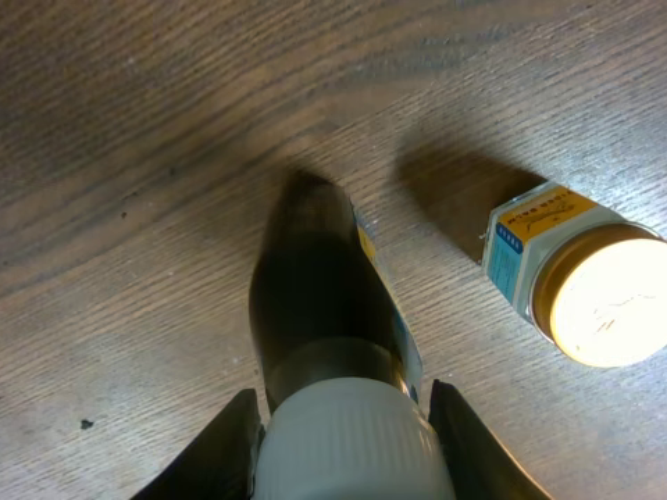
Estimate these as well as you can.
The z-distance from the camera to the point at column 655, row 254 is 0.112 m.
The point at column 409, row 427 has a depth from the camera of 0.069 m.
Relative to the camera, the point at column 200, row 24 sits at a depth of 0.133 m.
Going straight from the point at column 200, row 24 to the point at column 564, row 454 covers 0.232 m.
